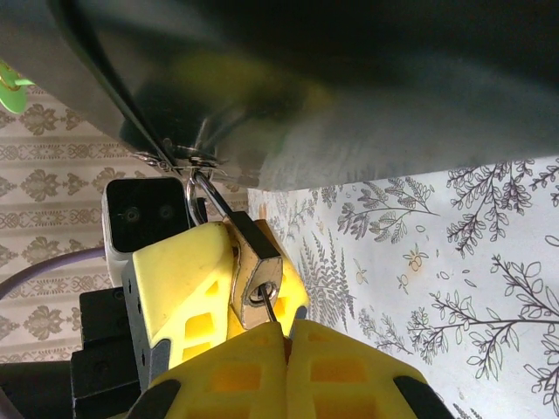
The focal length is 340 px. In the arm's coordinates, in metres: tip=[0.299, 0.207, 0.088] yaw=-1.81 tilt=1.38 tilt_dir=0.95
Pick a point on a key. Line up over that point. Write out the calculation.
Key: pixel (268, 304)
Going straight down, the gripper lands at: (516, 312)
Gap right in the picture ~ -0.017 m
Gap up in the picture ~ 0.005 m
Picture right, in the arm's axes = (cos(yaw), sin(yaw)) = (cos(-1.81), sin(-1.81)) = (-0.237, -0.972)
Picture up, in the arm's axes = (-sin(yaw), cos(yaw)) = (0.972, -0.237)
Move = gap right * picture right + gap up * picture up = -0.017 * (-0.237, -0.972) + 0.005 * (0.972, -0.237) = (0.009, 0.015) m
Target = tip + move = (0.299, 0.207) + (0.009, 0.015) = (0.308, 0.222) m
Distance to move = sqrt(0.009**2 + 0.015**2) = 0.017 m
Already lined up (within 0.02 m)? 0.017 < 0.02, so yes
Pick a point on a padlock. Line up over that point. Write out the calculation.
Padlock: pixel (258, 275)
Going straight down, the gripper lands at: (516, 312)
Gap right in the picture ~ -0.008 m
Gap up in the picture ~ 0.017 m
Picture right, in the arm's axes = (cos(yaw), sin(yaw)) = (cos(-1.81), sin(-1.81)) = (-0.237, -0.972)
Picture up, in the arm's axes = (-sin(yaw), cos(yaw)) = (0.972, -0.237)
Move = gap right * picture right + gap up * picture up = -0.008 * (-0.237, -0.972) + 0.017 * (0.972, -0.237) = (0.018, 0.004) m
Target = tip + move = (0.299, 0.207) + (0.018, 0.004) = (0.317, 0.211) m
Distance to move = sqrt(0.018**2 + 0.004**2) = 0.018 m
Already lined up (within 0.02 m)? 0.018 < 0.02, so yes
